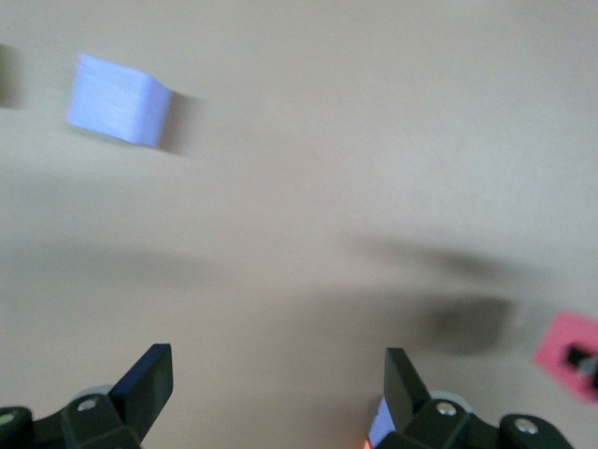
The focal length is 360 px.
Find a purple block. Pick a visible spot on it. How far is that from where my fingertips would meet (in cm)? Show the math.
Where the fingertips would meet: at (279, 365), depth ≈ 16.4 cm
Purple block: at (117, 102), depth ≈ 31.9 cm
Forward = object depth − fingertip depth = 31.9 − 16.4 = 15.5 cm
Right of the fingertips ≈ -15.4 cm
Down from the fingertips ≈ -17.4 cm
Straight-line distance = √(forward² + right² + down²) = √(15.5² + (-15.4)² + (-17.4)²) = 27.9 cm
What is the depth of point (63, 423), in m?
0.10
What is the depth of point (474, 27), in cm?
39.1
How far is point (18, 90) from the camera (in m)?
0.37
